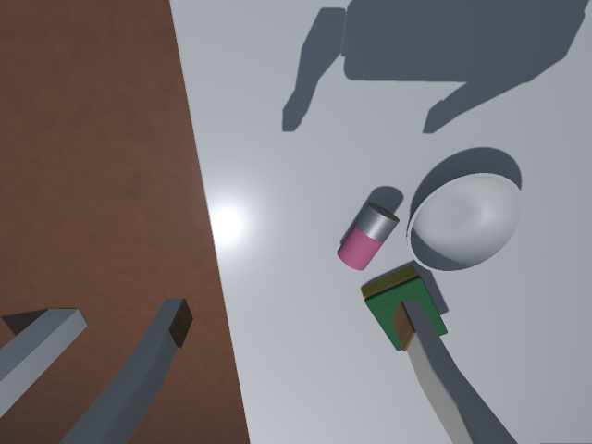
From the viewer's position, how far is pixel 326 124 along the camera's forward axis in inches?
8.03

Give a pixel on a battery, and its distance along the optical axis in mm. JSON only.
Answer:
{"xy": [367, 236], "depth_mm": 218}

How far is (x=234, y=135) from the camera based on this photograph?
0.681 feet

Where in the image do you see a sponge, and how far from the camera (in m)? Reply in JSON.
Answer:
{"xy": [396, 290], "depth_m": 0.255}

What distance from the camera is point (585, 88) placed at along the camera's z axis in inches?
7.60

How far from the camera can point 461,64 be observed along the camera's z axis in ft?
0.608

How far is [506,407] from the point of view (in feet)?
1.325

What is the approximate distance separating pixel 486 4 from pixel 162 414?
2390mm

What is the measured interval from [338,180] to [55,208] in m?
1.266

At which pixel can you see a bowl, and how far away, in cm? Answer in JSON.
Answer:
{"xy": [464, 222], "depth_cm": 24.2}

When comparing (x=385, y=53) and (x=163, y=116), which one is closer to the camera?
(x=385, y=53)

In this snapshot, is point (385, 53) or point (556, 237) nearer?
point (385, 53)

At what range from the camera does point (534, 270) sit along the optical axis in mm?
275

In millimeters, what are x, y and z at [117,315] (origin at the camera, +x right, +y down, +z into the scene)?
(-935, 493, 1237)

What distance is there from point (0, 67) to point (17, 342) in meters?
1.100

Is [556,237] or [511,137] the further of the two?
[556,237]

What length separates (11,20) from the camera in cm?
70.1

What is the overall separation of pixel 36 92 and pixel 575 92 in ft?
4.211

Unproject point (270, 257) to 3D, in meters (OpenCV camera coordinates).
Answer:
(-0.029, 0.040, 0.265)

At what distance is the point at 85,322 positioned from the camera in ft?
4.096
